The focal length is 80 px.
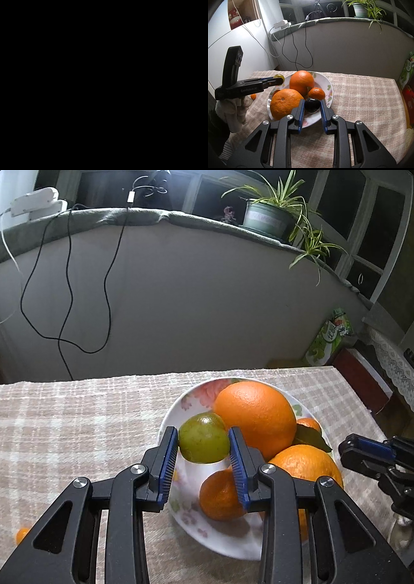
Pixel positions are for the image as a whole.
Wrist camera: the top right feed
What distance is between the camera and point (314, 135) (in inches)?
5.41

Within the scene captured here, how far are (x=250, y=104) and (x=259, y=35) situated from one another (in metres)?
0.626

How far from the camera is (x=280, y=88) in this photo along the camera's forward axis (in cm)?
23.6

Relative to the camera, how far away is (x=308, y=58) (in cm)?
59.8

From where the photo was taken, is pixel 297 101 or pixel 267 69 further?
pixel 267 69

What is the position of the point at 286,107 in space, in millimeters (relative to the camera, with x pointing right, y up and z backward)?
(-43, -43, -124)

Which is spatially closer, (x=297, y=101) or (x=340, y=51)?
(x=297, y=101)

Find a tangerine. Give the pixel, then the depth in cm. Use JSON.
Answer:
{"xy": [316, 93], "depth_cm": 15.8}

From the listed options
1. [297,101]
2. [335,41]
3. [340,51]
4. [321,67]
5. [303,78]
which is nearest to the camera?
[297,101]

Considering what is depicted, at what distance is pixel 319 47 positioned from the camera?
1.663 feet

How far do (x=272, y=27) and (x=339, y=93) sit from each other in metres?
0.800

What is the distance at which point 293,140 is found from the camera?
0.134 metres

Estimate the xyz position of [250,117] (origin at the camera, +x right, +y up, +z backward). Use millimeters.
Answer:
(-212, -126, -193)

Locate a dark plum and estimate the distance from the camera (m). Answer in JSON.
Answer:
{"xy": [312, 104], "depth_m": 0.111}

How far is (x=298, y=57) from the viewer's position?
61.1 cm

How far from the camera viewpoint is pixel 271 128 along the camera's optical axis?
0.201ft

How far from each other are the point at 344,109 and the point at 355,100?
0.121ft

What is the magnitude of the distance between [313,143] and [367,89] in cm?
20.1

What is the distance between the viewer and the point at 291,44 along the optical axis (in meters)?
0.543

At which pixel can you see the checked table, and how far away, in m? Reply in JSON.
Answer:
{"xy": [362, 98], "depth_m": 0.174}
